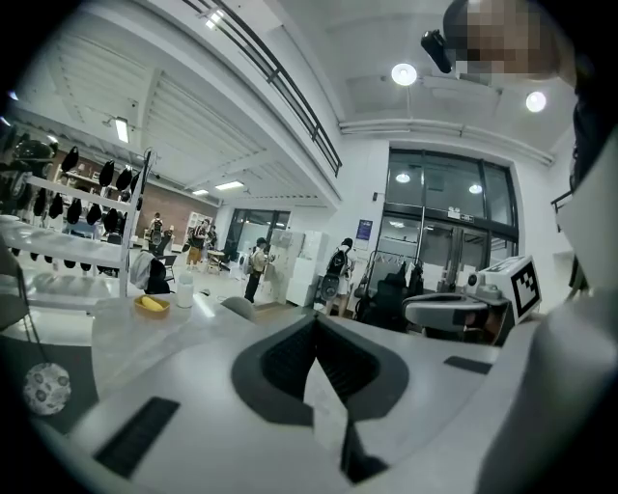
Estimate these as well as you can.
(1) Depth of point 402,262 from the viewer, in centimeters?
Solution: 278 centimeters
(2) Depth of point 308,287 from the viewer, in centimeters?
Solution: 304 centimeters
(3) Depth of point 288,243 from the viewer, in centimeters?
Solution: 357 centimeters
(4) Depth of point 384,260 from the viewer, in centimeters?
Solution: 295 centimeters
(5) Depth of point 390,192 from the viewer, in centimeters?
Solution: 324 centimeters
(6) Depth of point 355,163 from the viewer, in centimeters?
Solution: 359 centimeters
